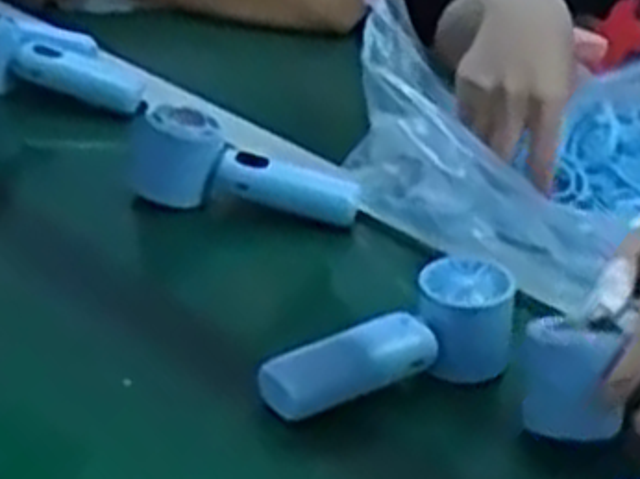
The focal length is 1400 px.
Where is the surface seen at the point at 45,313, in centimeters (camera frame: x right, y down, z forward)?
(-14.5, 3.9, 74.9)

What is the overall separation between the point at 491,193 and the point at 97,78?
14.30 inches

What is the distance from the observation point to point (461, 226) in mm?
945

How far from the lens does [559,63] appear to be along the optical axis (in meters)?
0.949

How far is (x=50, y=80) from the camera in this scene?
3.652ft

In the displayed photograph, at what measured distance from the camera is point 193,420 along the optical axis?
773 millimetres

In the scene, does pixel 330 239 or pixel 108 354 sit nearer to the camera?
pixel 108 354

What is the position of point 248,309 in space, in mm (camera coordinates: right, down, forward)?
(-50, 50, 990)

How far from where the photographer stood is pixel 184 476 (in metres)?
0.767

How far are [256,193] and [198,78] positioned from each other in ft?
1.807

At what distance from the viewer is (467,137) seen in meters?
0.947

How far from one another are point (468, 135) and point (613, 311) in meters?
0.242

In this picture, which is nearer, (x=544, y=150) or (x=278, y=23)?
(x=544, y=150)

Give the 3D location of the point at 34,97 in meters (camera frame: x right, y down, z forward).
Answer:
(-0.228, -0.113, 1.150)

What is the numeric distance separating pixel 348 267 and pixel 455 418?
8.38 inches

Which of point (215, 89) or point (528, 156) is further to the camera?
point (215, 89)

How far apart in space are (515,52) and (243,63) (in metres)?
0.577

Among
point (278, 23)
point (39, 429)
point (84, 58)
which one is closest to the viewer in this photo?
point (39, 429)

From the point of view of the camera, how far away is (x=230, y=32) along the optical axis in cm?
146.4

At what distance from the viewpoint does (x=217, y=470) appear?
2.547 feet

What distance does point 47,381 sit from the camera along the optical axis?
0.743 meters

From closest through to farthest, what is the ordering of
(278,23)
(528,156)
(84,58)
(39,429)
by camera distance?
1. (39,429)
2. (528,156)
3. (84,58)
4. (278,23)

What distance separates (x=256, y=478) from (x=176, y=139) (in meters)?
0.275
